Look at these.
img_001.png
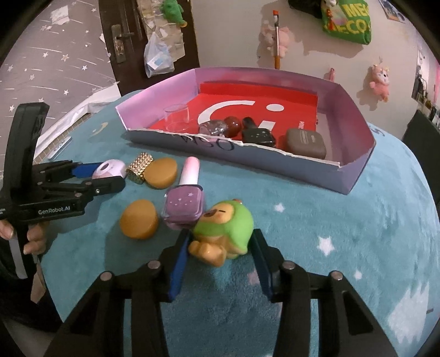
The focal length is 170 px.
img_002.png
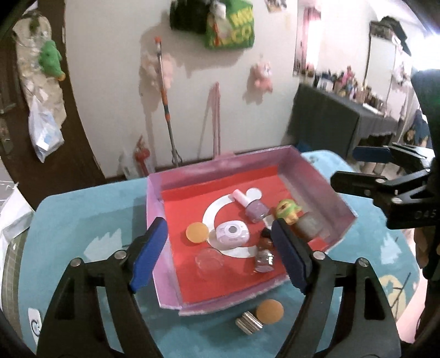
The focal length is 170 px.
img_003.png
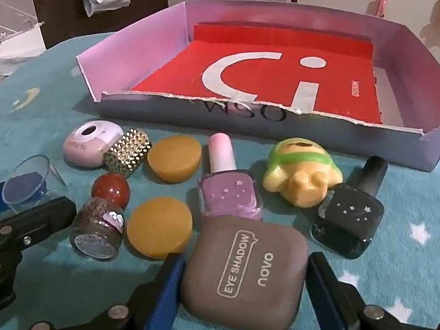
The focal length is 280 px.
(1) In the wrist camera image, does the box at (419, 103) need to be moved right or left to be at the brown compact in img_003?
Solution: Left.
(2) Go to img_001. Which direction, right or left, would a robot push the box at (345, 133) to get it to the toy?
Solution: Left.
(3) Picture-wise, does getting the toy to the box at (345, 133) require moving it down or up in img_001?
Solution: Up.
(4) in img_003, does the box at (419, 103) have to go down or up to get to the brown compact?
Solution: Down.
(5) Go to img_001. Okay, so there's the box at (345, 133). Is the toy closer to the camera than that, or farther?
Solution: Closer.
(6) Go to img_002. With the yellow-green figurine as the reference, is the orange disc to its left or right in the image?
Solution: Left.
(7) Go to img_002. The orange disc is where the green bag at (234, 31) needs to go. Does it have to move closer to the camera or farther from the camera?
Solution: Closer.
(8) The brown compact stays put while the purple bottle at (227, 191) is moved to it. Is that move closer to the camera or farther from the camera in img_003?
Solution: Closer.
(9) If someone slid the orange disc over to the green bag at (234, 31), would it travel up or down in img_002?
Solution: Up.
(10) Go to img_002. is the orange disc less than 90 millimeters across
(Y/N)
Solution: Y.
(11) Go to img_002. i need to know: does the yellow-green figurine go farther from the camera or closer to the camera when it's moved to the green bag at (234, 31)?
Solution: Farther.
